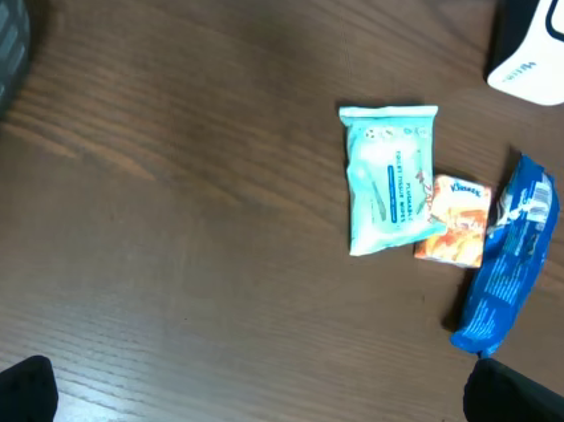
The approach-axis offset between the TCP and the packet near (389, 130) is 0.30 m.
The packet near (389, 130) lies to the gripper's right.
